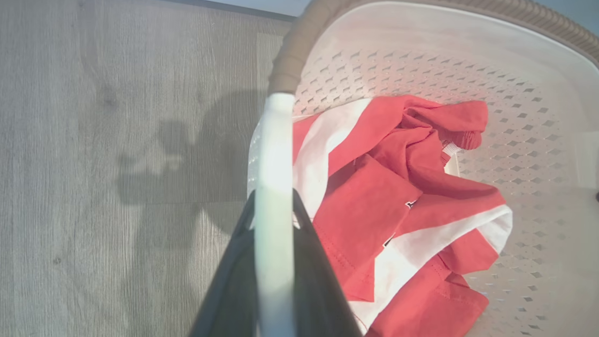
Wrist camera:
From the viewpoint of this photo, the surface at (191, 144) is seventeen inches away.
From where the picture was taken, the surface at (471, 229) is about seven inches away.
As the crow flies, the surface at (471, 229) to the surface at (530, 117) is five inches.
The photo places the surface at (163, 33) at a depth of sixteen inches.
